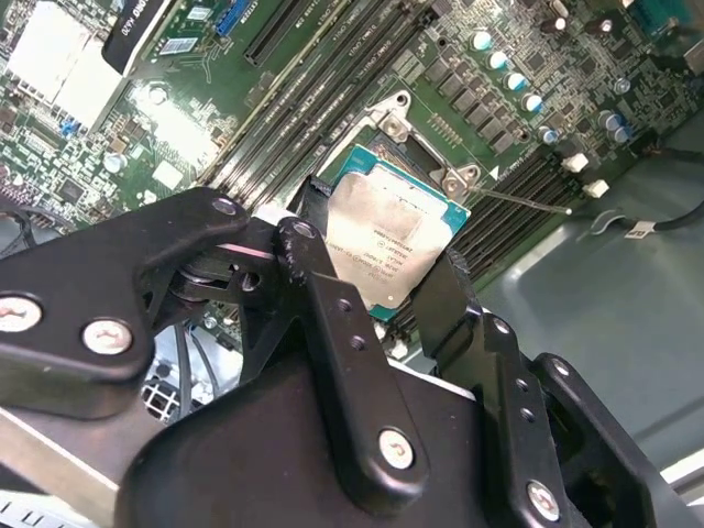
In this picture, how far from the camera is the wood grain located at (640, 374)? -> not visible
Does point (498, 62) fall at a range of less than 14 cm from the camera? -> no
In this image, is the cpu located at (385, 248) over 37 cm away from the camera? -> no
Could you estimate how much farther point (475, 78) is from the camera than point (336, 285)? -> about 12.6 cm
